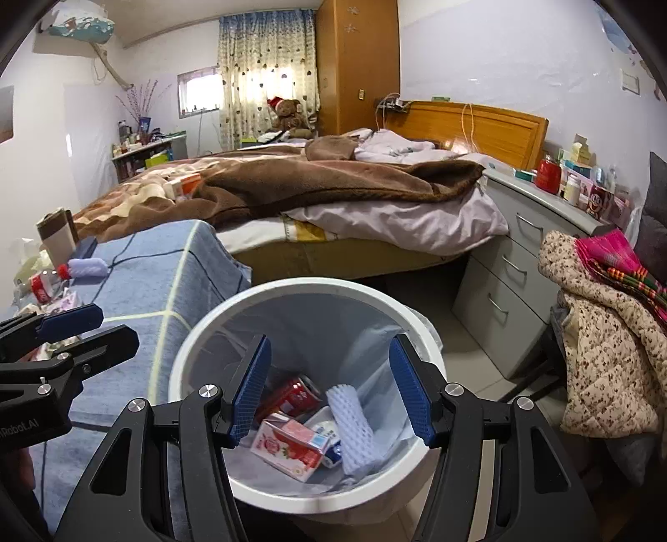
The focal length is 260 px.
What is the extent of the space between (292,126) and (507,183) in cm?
223.8

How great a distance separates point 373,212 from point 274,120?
222.0 centimetres

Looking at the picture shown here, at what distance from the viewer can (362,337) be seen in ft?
0.936

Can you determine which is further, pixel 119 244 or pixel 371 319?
pixel 119 244

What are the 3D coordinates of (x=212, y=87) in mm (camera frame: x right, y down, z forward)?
(-1172, -1939, 1904)

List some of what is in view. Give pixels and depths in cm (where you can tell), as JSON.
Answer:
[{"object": "cola bottle", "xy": [42, 287]}, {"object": "pink strawberry milk carton", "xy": [288, 448], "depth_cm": 21.6}, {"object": "lavender foam sleeve", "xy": [352, 430], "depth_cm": 23.4}, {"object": "white trash bin", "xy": [196, 338], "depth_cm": 22.3}, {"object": "floral jacket", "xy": [605, 346]}, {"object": "red can", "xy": [292, 396], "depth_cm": 28.3}]

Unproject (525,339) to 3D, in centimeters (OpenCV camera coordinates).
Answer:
(58.2, 18.3, 57.4)

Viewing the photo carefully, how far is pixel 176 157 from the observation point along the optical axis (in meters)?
1.984

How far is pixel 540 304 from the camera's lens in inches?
20.19

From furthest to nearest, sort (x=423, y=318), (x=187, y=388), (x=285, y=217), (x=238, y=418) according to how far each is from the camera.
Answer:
(x=285, y=217), (x=423, y=318), (x=187, y=388), (x=238, y=418)

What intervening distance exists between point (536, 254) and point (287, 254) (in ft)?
2.207

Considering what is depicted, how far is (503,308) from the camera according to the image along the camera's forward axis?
65.9 cm

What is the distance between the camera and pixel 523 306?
0.574 m

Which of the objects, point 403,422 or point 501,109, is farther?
point 501,109

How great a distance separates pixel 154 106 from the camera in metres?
1.781

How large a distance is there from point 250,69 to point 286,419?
9.288ft

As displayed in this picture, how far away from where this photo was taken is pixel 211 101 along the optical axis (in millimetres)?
1992

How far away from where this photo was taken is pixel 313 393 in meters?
0.294
